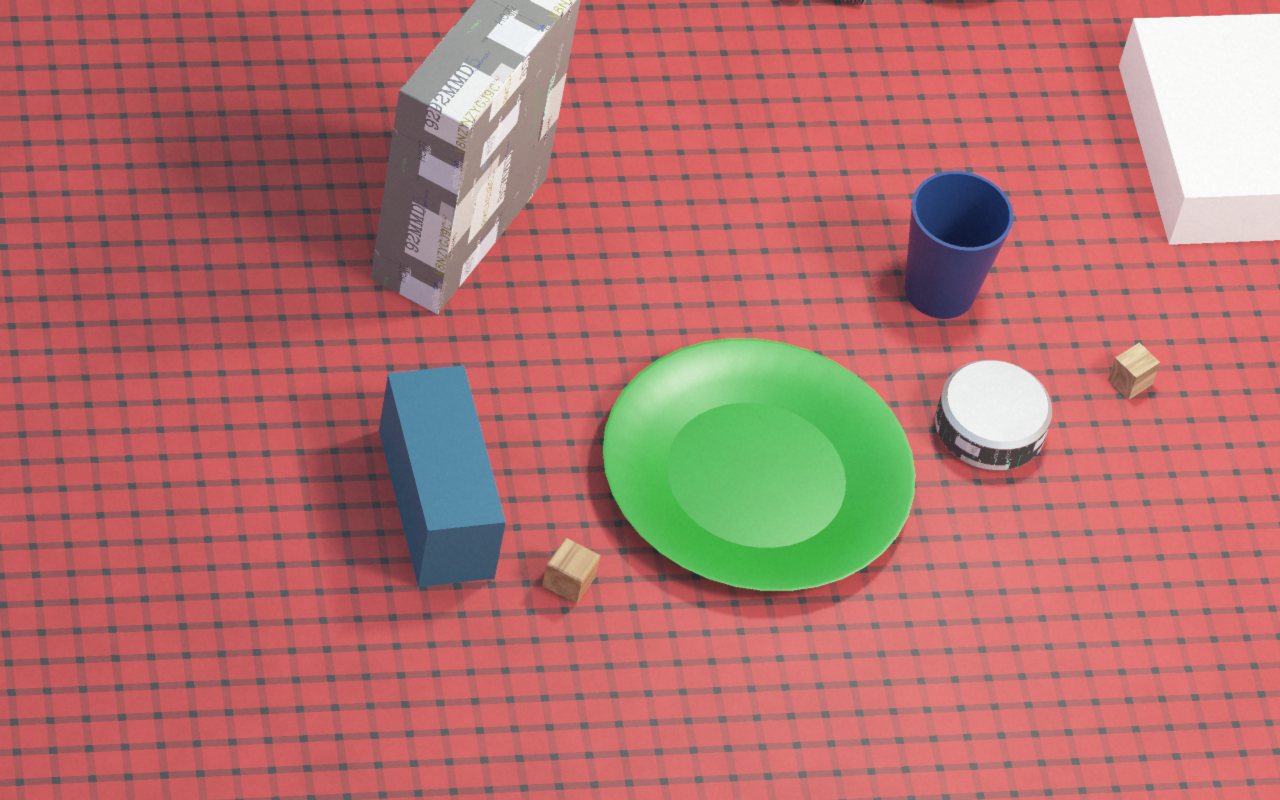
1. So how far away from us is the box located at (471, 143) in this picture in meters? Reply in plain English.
The camera is 3.94 m from the box located at (471, 143).
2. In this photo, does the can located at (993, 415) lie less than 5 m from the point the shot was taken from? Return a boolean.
true
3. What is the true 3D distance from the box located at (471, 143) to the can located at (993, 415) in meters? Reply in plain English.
Best guess: 0.45 m.
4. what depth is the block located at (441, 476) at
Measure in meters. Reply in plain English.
It's roughly 3.90 m from the lens.
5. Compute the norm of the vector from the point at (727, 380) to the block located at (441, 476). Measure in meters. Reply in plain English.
Around 0.28 m.
